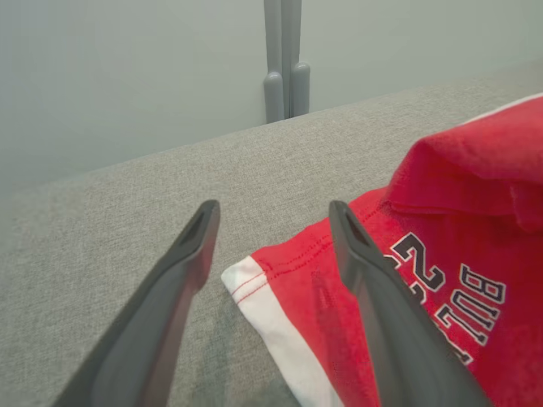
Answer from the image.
- camera to the surface at (x=263, y=160) distance pls
(in inches) Answer in JSON.
- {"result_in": 7.9}
- What is the distance between the camera and the surface at (x=69, y=140)? (in inches) Answer in JSON.
- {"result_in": 17.6}
- How far does the surface at (x=263, y=160) sit from the surface at (x=166, y=40)? (in inches) Answer in JSON.
- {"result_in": 12.8}
- Need depth of the surface at (x=431, y=18) from the camera. (in inches) Answer in JSON.
- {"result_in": 21.2}
- Tell me whether the surface at (x=272, y=152) is closer to the camera than the surface at (x=166, y=40). Answer in JSON.
- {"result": true}
- What's the z-distance of the surface at (x=95, y=61) from the camera? (in inches) Answer in JSON.
- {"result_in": 14.9}
- Find the depth of the surface at (x=235, y=100). (in inches) Answer in JSON.
- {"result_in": 20.2}
